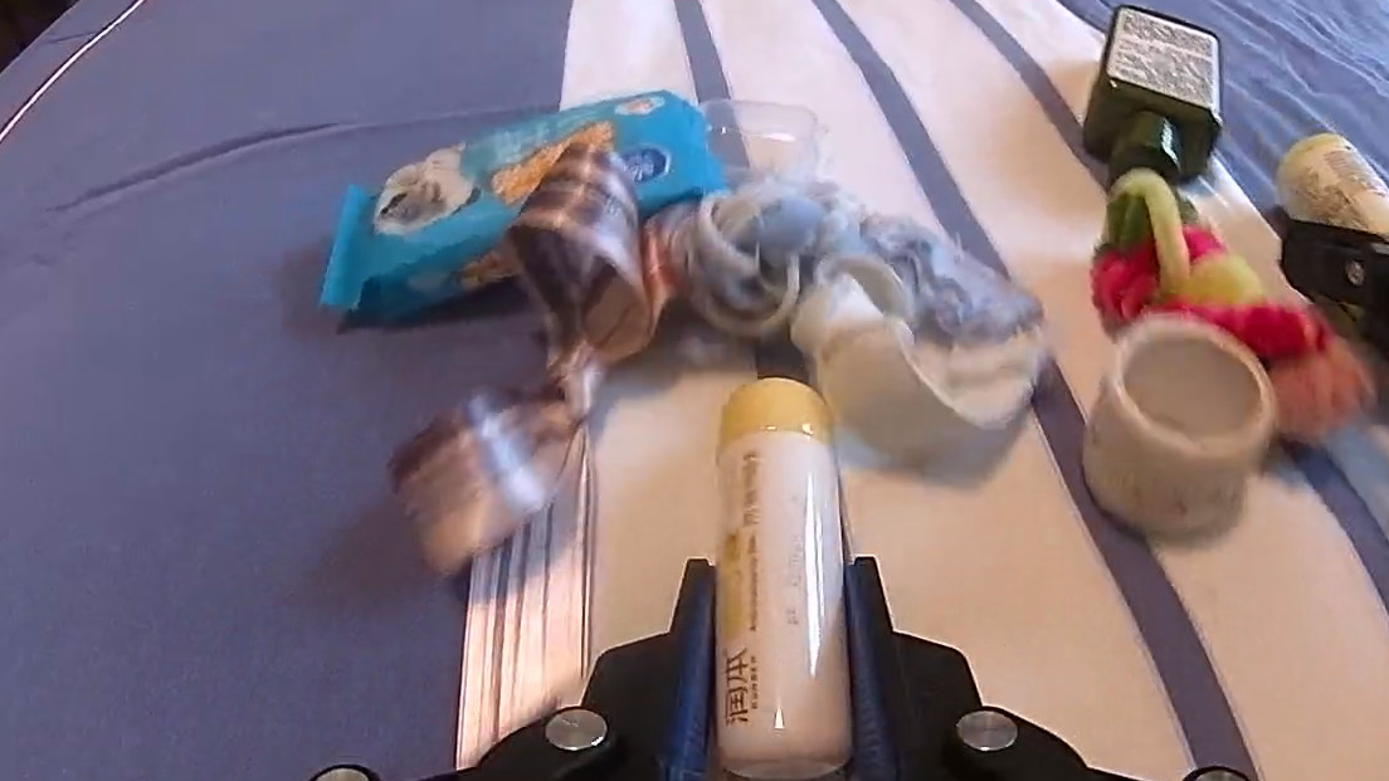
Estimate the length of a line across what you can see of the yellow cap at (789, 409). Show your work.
Actual size ≈ 1.8 cm
Opposite edges: (722, 412), (828, 408)
Size in pixels = sqrt((828 - 722)^2 + (412 - 408)^2) = 106 px
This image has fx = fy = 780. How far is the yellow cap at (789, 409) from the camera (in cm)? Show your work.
Distance = focal length * actual size / size in pixels = 780 * 1.8 / 106 = 13.2 cm
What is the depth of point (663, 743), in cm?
7.6
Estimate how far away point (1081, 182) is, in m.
0.193
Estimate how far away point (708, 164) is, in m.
0.171
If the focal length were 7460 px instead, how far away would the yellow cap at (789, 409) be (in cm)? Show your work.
Distance = focal length * actual size / size in pixels = 7460 * 1.8 / 106 = 126.7 cm
